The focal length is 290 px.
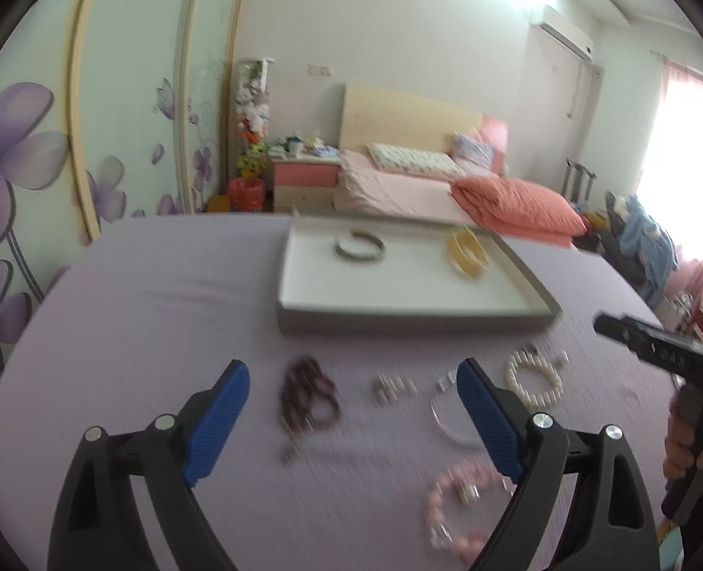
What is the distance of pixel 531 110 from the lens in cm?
196.8

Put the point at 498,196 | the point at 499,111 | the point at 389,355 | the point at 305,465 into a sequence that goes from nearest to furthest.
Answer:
1. the point at 305,465
2. the point at 389,355
3. the point at 498,196
4. the point at 499,111

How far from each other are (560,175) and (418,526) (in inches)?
141.52

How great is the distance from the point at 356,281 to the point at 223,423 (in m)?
0.254

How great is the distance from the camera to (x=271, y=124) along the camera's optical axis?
1.872m

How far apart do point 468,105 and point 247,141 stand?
5.983 feet

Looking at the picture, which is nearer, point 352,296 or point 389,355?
point 389,355

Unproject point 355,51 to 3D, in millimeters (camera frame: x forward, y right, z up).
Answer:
(1597, 25, 1750)

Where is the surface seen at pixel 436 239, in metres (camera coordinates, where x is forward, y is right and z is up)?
(0.431, 0.134, 0.073)

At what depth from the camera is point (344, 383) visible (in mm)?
219

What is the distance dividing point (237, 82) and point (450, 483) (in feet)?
7.507

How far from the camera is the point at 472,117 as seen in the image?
1.960m

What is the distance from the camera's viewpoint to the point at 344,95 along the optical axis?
70.08 inches

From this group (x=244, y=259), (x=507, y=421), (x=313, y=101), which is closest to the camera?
(x=507, y=421)

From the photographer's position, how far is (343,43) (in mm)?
1545

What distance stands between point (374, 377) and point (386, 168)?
5.693 feet

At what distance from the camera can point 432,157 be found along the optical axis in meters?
1.927

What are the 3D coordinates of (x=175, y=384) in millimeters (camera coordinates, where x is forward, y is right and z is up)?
(188, -142, -79)

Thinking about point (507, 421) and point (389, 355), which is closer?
point (507, 421)

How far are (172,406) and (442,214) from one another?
1.399m

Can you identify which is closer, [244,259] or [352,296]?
[352,296]

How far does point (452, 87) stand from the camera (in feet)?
6.028

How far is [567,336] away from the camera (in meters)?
0.298
